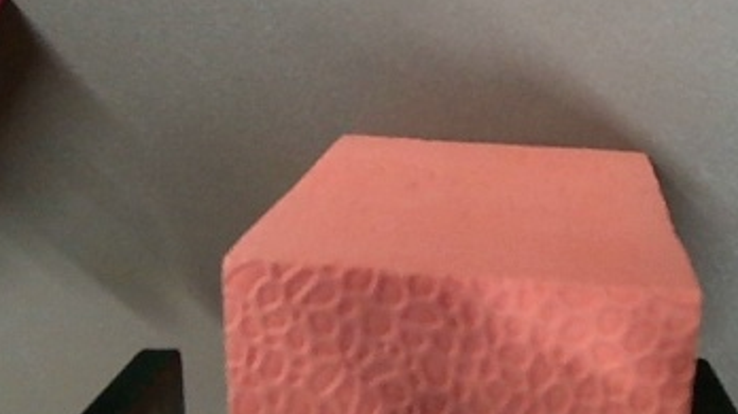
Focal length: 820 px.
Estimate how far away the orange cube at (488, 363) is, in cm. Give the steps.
True span ≈ 6.0 cm
Endpoints: (227, 363), (694, 363)
Span in the image = 694 − 227 = 467 px
Depth = focal length × true span / span in the image = 820 × 6.0 / 467 = 10.5 cm
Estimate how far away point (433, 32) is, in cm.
15.8
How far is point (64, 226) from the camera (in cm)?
17.5
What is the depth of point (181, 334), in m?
0.176
